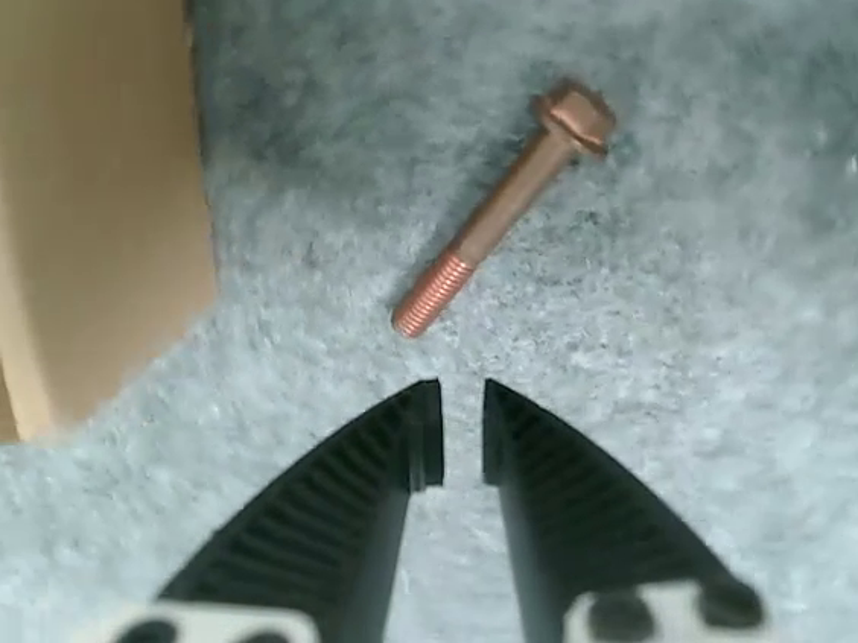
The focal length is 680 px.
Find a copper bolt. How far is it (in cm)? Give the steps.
Location: (502, 210)
Edges: (416, 278), (601, 97)
Size in the image = sqrt((601 - 416)**2 + (278 - 97)**2) = 259 px
Actual size ~ 6.4 cm
Distance = focal length * actual size / size in the image = 680 * 6.4 / 259 = 16.8 cm
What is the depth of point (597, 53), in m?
0.153
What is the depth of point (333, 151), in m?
0.168
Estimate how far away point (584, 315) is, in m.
0.176
